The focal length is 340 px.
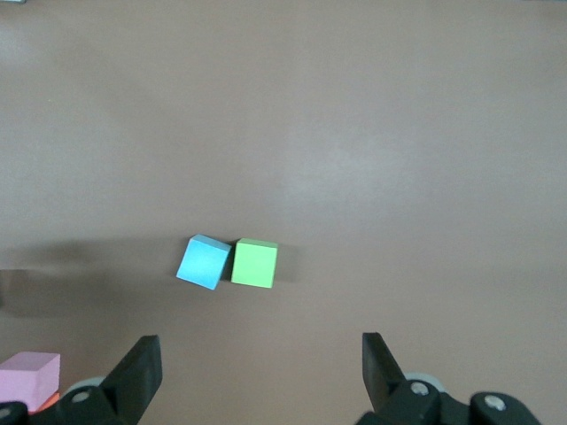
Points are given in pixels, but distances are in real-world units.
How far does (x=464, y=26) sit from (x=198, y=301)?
637 mm

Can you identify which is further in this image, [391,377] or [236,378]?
[236,378]

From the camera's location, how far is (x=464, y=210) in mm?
580

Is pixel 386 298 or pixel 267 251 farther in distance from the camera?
pixel 386 298

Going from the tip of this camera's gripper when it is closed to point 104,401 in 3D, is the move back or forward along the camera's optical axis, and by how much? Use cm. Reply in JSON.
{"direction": "back", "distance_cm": 6.3}

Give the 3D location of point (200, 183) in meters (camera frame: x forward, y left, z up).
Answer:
(0.558, 0.138, 0.049)

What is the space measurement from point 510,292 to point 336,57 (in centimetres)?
50.0

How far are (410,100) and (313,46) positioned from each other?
184 millimetres

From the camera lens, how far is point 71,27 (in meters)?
0.538

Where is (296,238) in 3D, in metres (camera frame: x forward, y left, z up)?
(0.569, -0.018, -0.041)

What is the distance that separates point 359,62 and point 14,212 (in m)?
0.609

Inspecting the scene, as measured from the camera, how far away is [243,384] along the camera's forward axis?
0.576 meters

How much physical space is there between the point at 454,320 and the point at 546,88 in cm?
42.3

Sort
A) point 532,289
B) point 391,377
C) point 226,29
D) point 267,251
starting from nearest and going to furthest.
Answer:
point 391,377 → point 267,251 → point 226,29 → point 532,289

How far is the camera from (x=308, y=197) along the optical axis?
56.7cm

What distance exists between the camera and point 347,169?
568 mm

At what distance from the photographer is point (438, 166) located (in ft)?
1.885

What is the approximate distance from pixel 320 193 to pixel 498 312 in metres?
0.375

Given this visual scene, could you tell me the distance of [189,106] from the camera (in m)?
0.552

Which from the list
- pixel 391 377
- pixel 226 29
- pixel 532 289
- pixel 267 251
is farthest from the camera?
pixel 532 289

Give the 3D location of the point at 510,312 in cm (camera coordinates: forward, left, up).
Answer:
(59.2, -39.3, -17.1)

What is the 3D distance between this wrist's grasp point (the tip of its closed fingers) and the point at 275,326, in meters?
0.430

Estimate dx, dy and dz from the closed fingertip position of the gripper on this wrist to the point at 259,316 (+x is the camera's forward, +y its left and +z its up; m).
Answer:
(0.408, 0.033, -0.112)

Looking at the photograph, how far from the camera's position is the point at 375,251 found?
57.7 cm

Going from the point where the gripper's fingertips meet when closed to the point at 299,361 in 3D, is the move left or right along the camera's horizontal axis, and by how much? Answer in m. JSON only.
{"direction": "right", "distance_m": 0.035}

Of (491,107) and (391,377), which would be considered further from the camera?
(491,107)

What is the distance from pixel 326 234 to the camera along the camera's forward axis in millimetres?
571
